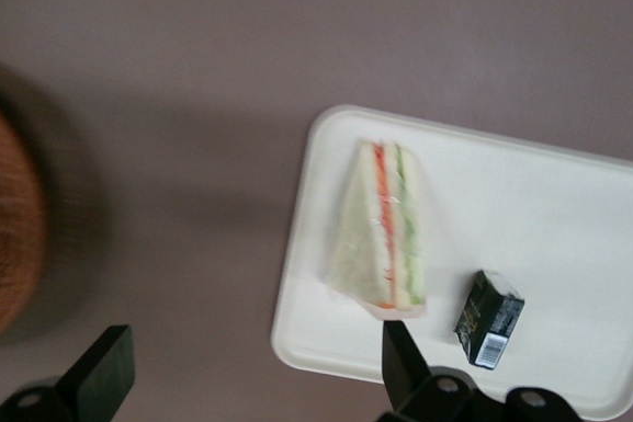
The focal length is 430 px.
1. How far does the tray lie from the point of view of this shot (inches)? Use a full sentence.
The tray lies at roughly 15.7 inches from the camera.
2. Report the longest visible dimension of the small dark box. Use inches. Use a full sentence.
The span of the small dark box along its longest direction is 3.2 inches.
